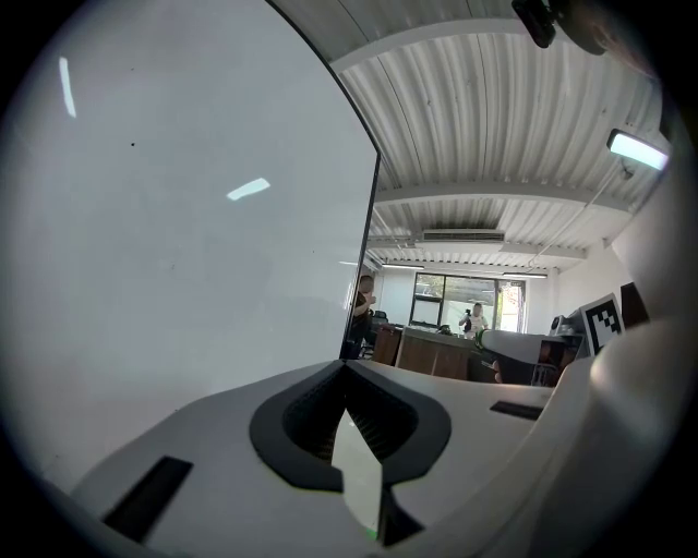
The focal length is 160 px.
> Compute the depth difference, point [497, 215] minus point [454, 190]. Give it in metres.
0.27
> Which object, point [492, 291] or point [413, 191], has more distance to the camera?
point [492, 291]
> Depth to point [441, 287], please. Give it in metres.
4.27
> Length of the straight line joining point [441, 287] and point [453, 289], in metres?
0.40
> Depth of point [402, 241] from the viewer, in metres?
3.40
> what is distance of point [453, 289] to the camera
Give it in metres.
4.26
> I'd like to know the distance between point [454, 190] and point [492, 291]. Give it in metres.
3.71
